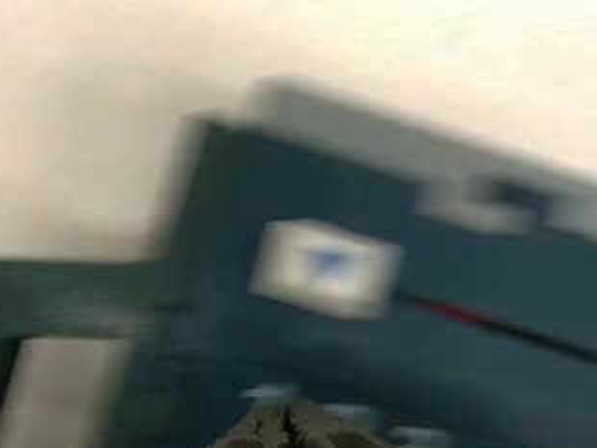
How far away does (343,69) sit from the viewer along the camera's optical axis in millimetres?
258

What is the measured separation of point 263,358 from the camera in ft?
0.519

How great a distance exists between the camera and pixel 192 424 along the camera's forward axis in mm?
156

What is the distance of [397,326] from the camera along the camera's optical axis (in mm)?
161

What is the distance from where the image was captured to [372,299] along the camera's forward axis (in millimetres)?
161

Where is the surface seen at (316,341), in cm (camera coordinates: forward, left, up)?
(15.9, -0.3, -2.3)

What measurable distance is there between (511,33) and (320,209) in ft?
0.429

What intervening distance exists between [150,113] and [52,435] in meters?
0.102

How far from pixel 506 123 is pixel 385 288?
0.119 meters

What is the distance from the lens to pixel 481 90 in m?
0.262

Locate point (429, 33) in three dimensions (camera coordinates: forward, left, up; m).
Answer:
(0.261, -0.039, 0.057)

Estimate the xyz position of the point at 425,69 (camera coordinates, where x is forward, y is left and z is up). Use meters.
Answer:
(0.261, -0.038, 0.046)

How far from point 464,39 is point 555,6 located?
0.030m

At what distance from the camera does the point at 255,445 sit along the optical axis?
0.374 feet

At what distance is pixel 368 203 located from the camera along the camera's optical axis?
16.2 centimetres

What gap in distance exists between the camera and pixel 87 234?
248 millimetres
